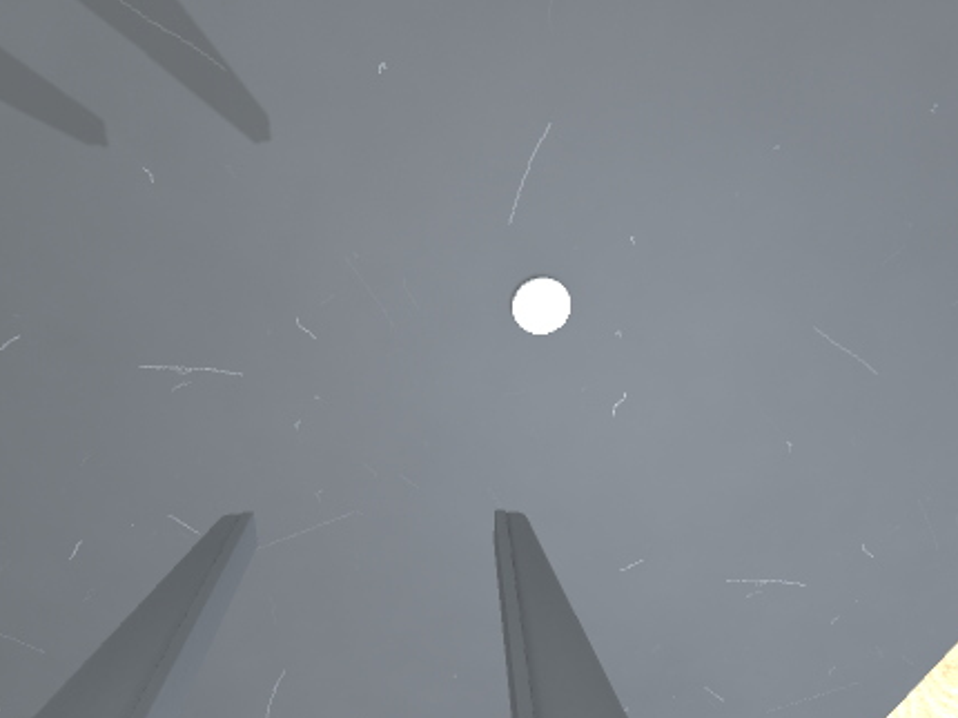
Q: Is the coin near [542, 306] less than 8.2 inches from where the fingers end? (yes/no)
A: Yes
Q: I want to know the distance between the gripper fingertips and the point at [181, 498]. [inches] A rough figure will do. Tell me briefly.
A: From the end effector fingertips to the point at [181, 498] it is 6 inches.
